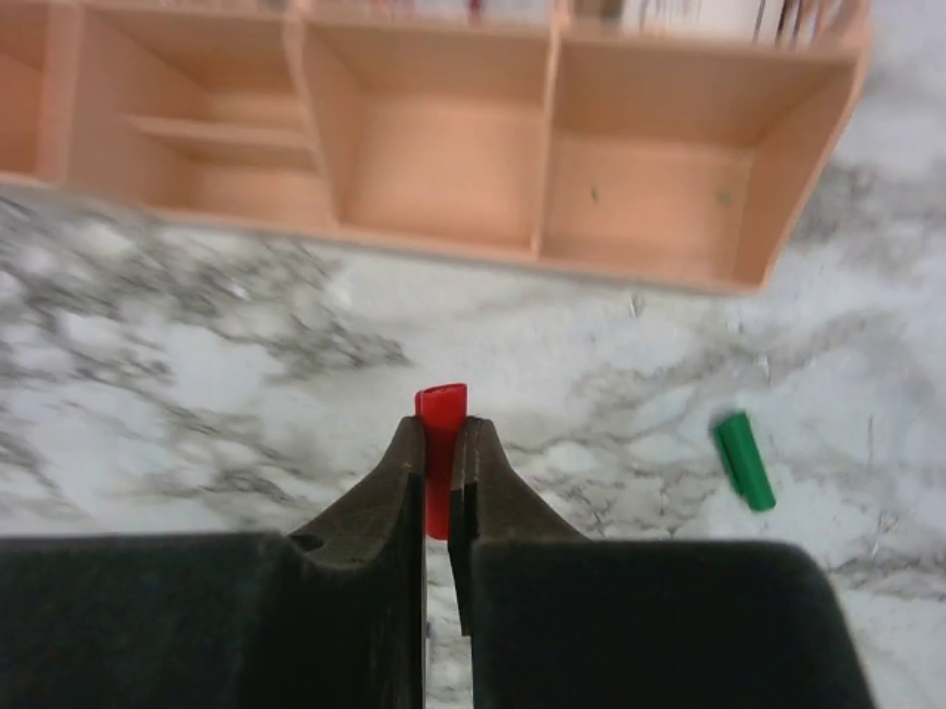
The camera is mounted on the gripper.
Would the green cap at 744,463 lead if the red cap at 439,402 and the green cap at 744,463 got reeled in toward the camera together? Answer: no
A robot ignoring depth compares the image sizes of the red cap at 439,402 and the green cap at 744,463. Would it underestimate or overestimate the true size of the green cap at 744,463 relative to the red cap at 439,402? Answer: underestimate
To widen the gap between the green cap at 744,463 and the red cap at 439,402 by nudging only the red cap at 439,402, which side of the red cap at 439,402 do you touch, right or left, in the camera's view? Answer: right
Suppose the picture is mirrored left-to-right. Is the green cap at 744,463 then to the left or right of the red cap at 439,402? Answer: left
